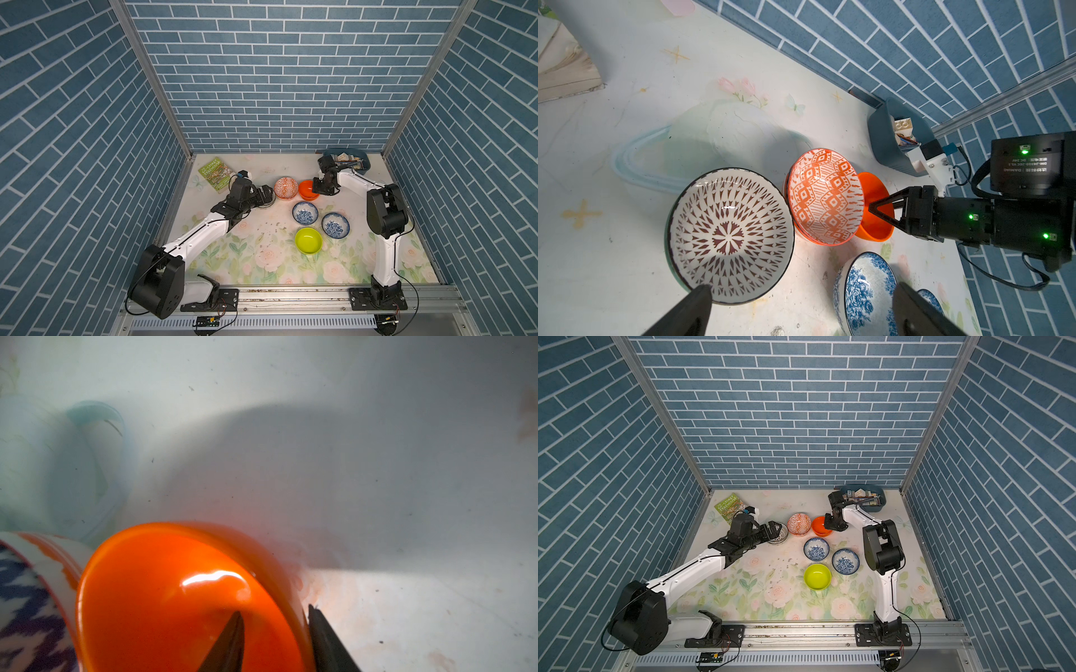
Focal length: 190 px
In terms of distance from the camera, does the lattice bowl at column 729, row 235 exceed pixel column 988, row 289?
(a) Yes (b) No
(b) No
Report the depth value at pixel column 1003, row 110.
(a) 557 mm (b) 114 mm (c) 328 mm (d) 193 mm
(a) 557 mm
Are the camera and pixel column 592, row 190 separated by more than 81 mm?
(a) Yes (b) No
(a) Yes
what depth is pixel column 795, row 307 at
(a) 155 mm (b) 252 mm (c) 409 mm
(b) 252 mm
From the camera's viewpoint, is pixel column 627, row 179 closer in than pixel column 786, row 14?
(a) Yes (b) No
(a) Yes
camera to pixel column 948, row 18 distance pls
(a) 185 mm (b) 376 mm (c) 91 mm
(b) 376 mm
